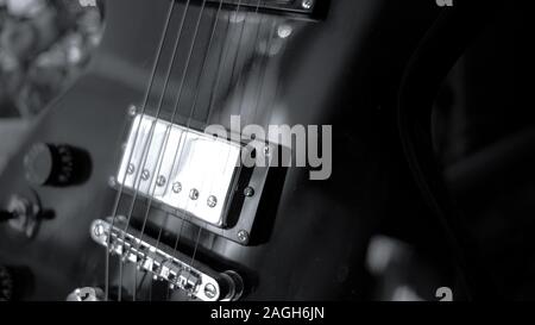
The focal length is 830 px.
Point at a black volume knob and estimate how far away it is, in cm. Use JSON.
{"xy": [56, 164], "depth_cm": 43.7}
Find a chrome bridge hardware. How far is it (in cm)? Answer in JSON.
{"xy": [167, 263], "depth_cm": 39.1}
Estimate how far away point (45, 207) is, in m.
0.450
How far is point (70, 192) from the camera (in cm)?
44.3
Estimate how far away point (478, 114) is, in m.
0.450
